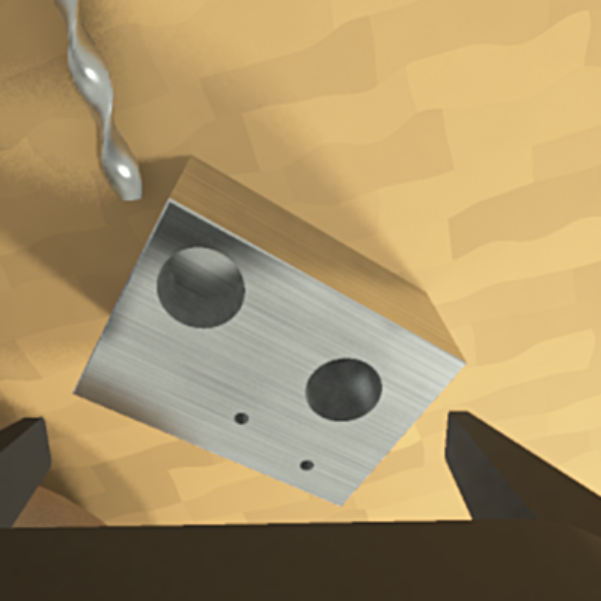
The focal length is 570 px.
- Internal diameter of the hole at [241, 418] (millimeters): 5
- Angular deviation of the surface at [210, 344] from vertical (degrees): 90
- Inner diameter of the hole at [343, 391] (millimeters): 23
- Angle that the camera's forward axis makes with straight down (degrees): 26
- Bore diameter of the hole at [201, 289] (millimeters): 23
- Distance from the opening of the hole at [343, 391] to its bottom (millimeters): 33
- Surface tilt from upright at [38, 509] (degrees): 31
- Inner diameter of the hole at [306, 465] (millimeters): 5
